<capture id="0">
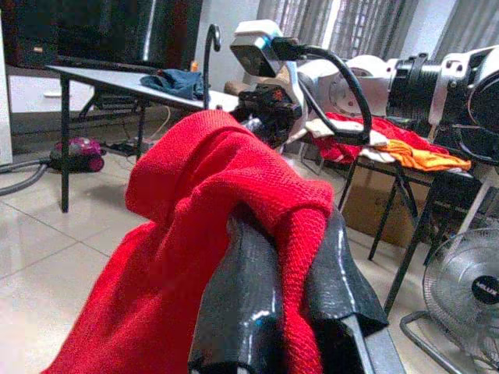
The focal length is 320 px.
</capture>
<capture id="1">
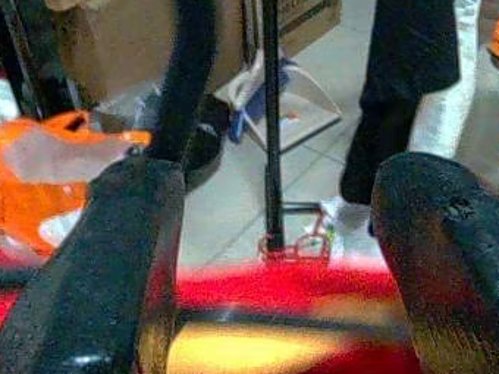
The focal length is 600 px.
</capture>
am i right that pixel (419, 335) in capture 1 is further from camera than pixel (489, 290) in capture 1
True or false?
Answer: true
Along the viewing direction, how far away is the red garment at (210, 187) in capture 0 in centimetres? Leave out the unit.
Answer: 9.2
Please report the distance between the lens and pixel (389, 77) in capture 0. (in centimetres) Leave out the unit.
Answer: 35.2
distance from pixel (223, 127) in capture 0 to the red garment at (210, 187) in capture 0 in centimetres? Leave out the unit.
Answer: 4.7
